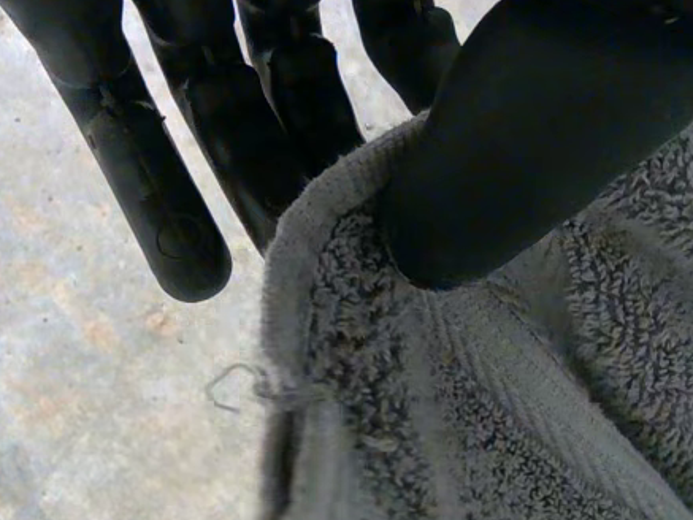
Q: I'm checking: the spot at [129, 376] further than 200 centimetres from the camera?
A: No
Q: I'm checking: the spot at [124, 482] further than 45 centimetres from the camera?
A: Yes
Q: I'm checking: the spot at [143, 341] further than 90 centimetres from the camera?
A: No
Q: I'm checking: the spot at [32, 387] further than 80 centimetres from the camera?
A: No
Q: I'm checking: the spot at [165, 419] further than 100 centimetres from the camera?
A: No
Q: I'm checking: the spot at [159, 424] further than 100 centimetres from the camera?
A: No
